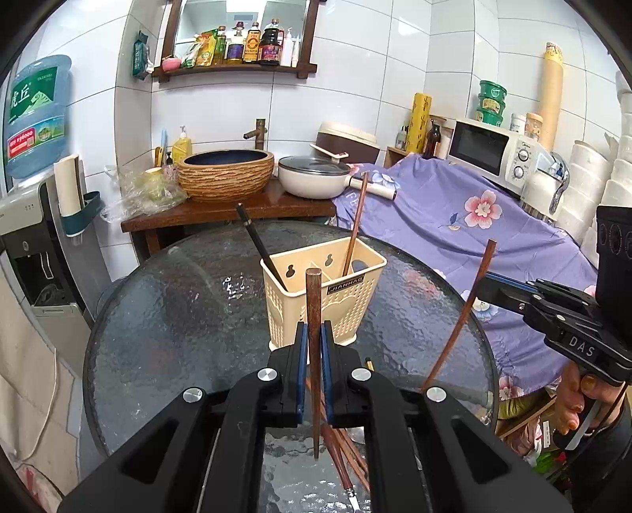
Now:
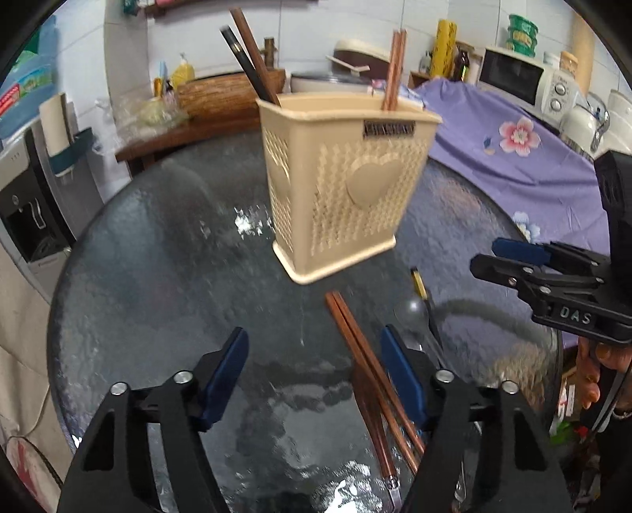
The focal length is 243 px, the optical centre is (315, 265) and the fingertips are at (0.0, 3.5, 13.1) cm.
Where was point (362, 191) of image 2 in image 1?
[328, 318]
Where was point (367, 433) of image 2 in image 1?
[332, 464]
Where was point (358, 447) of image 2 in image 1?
[326, 481]
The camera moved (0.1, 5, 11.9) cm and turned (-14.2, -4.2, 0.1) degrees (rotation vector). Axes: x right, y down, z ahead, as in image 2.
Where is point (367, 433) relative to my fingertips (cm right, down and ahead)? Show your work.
Match in image 1: (332, 464)
Lens distortion: too large to triangulate
Depth by eye ~ 14.7 cm
Right of the camera ~ 3.9 cm
Down from the camera ~ 12.5 cm
From the fingertips = (right, down, depth) - fingertips = (3.9, 12.5, 14.7) - (0.0, 3.5, 13.1) = (3.9, 9.0, 1.6) cm
Would closing now pinch that exact spot? no
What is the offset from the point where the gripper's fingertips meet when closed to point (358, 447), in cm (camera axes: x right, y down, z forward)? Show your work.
Match in image 1: (326, 481)
Lens distortion: too large to triangulate
Depth by eye ~ 13.9 cm
Right of the camera ~ 3.1 cm
Down from the camera ~ 13.4 cm
From the fingertips = (right, down, depth) - fingertips = (3.1, 13.4, 13.9) - (0.0, 3.5, 13.1) = (3.1, 9.9, 0.8) cm
Would closing now pinch that exact spot? no
